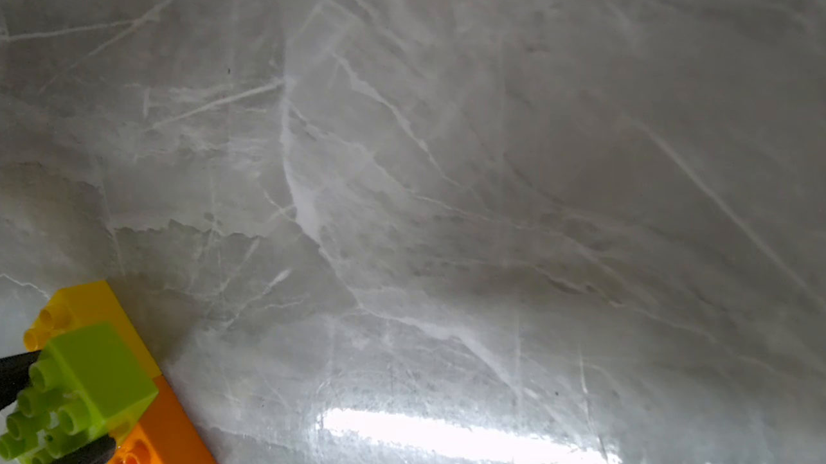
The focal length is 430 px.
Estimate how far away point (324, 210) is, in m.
0.152
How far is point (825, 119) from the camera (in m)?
0.103
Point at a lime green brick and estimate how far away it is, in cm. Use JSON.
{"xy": [90, 391], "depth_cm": 13.8}
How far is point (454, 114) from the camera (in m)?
0.132
